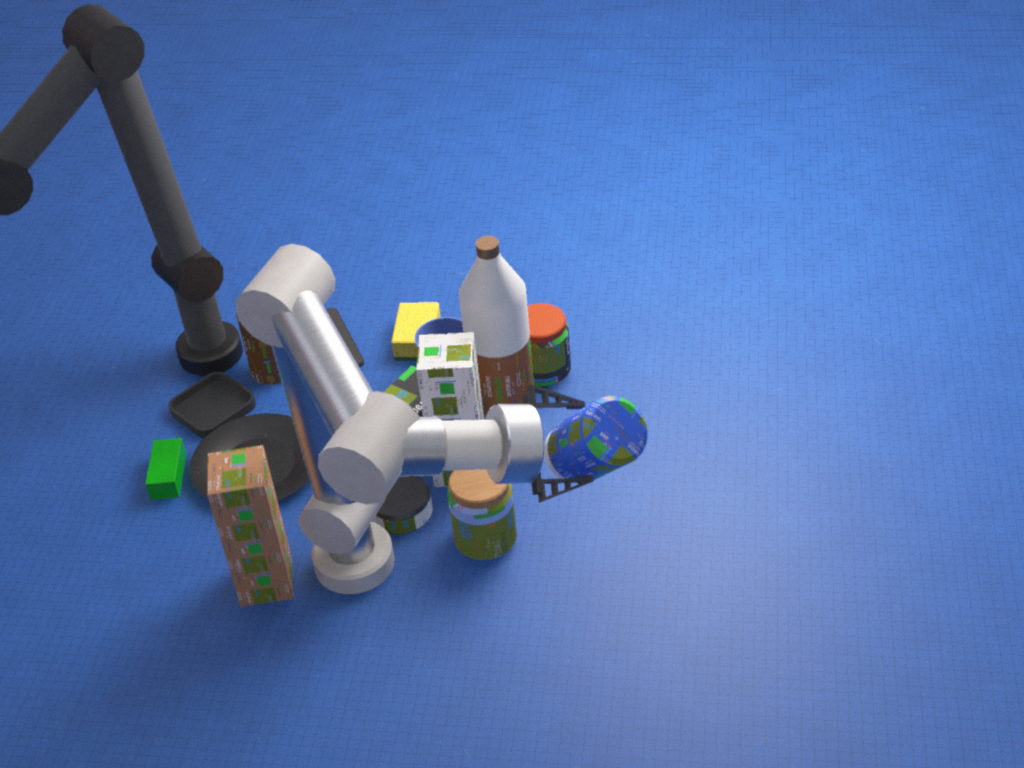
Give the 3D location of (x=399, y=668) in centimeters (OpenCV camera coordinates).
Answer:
(-13.6, 34.3, 183.6)

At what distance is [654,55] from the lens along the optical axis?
112.20 inches

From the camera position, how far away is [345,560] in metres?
1.912

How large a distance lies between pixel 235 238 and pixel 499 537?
2.802ft

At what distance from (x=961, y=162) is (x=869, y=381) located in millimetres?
576

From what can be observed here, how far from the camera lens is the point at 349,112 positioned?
277.9cm

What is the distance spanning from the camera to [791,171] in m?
2.541

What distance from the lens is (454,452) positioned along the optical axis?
1.552 meters

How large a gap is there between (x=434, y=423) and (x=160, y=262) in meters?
0.772

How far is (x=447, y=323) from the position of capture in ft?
7.211

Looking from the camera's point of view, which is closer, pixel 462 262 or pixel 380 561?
pixel 380 561

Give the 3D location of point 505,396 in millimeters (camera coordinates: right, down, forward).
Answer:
(-9, 17, 2057)

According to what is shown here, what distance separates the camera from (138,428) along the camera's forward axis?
7.177 ft

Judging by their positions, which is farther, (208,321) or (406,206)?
(406,206)

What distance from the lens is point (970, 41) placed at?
2805 millimetres

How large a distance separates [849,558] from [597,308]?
599mm

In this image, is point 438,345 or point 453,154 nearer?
point 438,345

